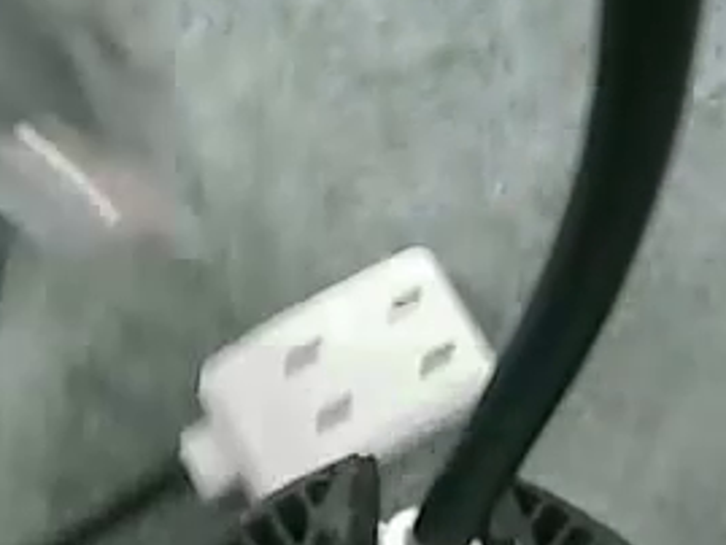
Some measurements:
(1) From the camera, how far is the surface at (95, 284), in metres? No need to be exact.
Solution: 0.25 m
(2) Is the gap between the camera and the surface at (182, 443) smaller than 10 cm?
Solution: No
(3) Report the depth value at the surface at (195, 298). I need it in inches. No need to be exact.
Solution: 10 in
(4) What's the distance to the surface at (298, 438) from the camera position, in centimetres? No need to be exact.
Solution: 22 cm
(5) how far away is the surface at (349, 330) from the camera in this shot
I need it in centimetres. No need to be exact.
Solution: 22 cm
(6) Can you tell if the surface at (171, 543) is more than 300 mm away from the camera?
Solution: No
